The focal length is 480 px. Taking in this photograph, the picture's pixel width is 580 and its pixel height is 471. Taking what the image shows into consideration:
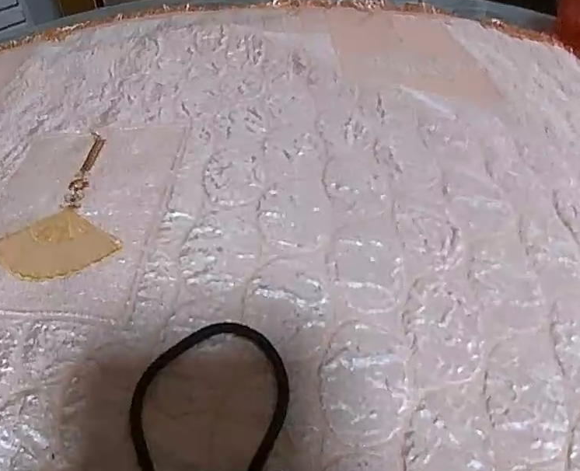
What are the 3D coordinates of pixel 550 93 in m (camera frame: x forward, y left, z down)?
(0.279, -0.174, -0.106)

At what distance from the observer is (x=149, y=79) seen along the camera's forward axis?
11.97 inches

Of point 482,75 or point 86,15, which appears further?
point 86,15

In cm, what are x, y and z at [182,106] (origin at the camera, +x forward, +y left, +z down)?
(26.9, 6.0, -7.8)

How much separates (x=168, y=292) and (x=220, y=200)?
52mm

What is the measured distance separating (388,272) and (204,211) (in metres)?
0.08

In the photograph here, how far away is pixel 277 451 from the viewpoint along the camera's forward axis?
4.83 inches

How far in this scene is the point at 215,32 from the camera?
359mm

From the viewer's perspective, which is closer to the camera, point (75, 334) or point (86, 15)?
point (75, 334)

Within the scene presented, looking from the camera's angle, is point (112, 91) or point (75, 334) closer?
point (75, 334)

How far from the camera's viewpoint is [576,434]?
0.12 meters

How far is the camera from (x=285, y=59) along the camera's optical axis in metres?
0.30

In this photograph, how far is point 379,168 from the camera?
0.21m

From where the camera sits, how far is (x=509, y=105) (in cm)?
26.2

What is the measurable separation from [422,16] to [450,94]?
14.6 cm

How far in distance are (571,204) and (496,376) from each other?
0.11 metres

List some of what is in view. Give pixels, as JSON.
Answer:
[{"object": "black hair tie", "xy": [209, 340]}]

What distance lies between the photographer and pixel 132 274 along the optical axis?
17.5cm
